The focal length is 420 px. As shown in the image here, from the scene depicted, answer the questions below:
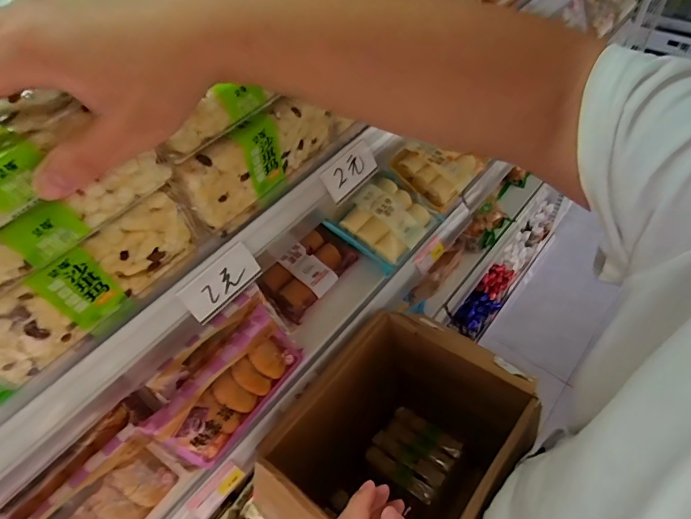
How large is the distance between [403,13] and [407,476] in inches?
28.62

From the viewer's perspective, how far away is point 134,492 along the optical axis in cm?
49.4

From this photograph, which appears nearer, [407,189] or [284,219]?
[284,219]

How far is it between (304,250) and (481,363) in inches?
12.44

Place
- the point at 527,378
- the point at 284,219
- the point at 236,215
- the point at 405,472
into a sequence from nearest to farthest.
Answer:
the point at 236,215, the point at 284,219, the point at 527,378, the point at 405,472

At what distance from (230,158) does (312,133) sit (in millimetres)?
94

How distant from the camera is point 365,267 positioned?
0.69m

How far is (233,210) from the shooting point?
0.36 metres

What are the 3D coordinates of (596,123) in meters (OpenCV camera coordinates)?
(0.156, -0.085, 0.252)

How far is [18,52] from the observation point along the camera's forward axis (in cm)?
21.4

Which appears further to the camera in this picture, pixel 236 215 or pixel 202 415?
pixel 202 415

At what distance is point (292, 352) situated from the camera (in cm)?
59.5

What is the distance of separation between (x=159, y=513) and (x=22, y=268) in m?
0.39

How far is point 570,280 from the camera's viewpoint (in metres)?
1.72

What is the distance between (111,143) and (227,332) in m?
0.38

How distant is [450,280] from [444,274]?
0.108ft

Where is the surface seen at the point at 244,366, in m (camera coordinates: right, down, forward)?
(-0.129, 0.139, 0.555)

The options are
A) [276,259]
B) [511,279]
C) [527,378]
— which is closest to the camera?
[527,378]

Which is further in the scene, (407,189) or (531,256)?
(531,256)

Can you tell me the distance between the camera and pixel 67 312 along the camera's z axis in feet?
0.96

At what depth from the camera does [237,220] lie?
37.1cm

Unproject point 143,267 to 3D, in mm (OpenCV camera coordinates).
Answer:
(-149, 6, 324)

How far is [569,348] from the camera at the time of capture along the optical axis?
1840 millimetres
